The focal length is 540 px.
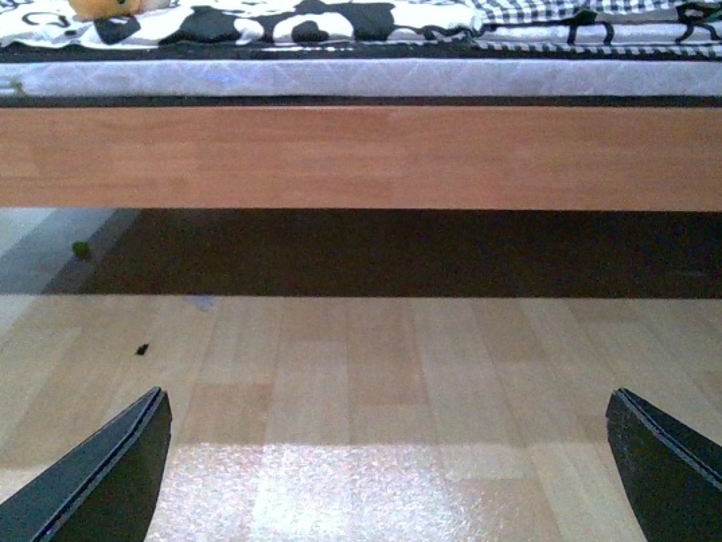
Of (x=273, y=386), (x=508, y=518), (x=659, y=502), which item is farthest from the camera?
(x=273, y=386)

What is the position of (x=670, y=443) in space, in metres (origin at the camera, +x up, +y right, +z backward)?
(-0.027, 0.049, -0.085)

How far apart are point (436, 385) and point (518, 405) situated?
0.14m

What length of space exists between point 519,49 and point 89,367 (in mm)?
911

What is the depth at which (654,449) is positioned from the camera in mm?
88

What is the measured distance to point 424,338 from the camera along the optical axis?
3.373ft

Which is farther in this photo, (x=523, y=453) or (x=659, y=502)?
(x=523, y=453)

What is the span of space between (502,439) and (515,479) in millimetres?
79

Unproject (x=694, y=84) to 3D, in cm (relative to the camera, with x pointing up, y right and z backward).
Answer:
(29.5, 52.6, -86.6)

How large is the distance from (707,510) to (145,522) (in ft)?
0.29

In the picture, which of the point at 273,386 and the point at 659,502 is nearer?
the point at 659,502

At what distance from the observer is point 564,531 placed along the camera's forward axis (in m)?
0.66

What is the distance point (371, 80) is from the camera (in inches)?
33.24

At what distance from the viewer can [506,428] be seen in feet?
2.74

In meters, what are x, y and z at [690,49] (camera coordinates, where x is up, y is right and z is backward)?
(0.356, 0.529, -0.884)

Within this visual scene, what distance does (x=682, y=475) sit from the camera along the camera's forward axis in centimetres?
8.2

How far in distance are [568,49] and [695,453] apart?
0.93 m

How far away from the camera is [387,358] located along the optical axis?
977 mm

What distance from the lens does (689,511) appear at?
81mm

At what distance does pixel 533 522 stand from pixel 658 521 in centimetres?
67.2

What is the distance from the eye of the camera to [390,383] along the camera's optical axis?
0.92 metres

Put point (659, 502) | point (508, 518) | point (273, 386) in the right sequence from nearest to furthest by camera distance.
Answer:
point (659, 502), point (508, 518), point (273, 386)

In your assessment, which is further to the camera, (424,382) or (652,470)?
(424,382)
